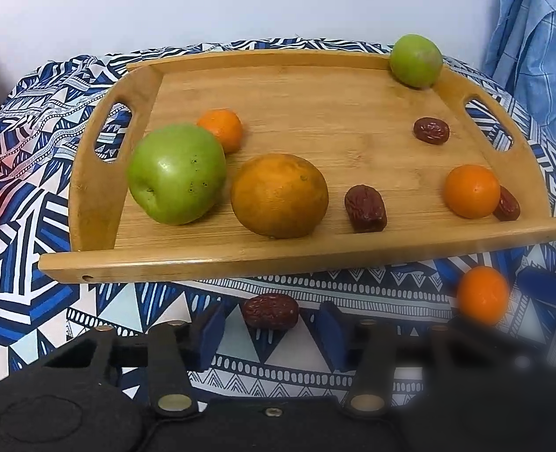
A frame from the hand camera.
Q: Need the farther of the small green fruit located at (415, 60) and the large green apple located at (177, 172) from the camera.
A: small green fruit
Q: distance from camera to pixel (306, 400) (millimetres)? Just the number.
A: 62
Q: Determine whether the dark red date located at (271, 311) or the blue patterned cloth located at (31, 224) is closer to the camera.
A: dark red date
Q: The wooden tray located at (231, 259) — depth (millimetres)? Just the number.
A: 162
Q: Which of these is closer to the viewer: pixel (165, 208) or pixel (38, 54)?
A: pixel (165, 208)
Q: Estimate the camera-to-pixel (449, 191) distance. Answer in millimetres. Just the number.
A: 198
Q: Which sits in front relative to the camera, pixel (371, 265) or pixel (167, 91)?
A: pixel (371, 265)
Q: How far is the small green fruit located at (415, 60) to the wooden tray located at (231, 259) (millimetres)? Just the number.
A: 273
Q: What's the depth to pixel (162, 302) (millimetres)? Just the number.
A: 175
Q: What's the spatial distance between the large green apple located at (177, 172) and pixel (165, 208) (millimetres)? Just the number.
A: 21
